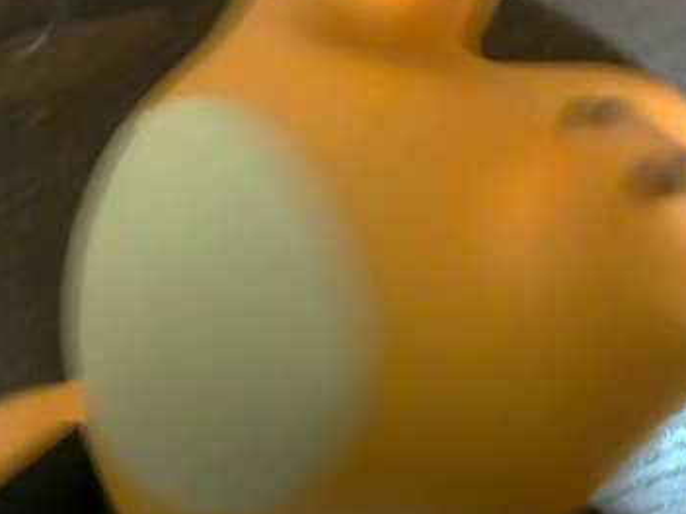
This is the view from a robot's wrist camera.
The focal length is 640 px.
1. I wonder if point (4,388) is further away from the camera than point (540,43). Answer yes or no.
Yes.
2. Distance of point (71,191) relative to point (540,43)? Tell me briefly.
Point (71,191) lies at a distance from point (540,43) of about 8.5 cm.
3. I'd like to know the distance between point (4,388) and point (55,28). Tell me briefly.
Taking depth into account, point (4,388) and point (55,28) are 7.3 cm apart.
